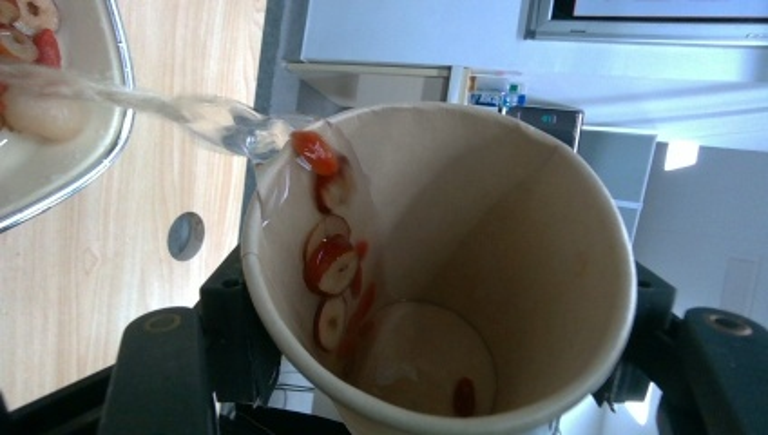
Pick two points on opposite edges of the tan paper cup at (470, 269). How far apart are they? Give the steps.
Actual size ~ 7.0 cm
Opposite edges: (245, 269), (633, 269)
Apparent size = 633 - 245 = 388 px
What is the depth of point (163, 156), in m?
0.348
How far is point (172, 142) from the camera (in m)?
0.354
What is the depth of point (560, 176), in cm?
9.2
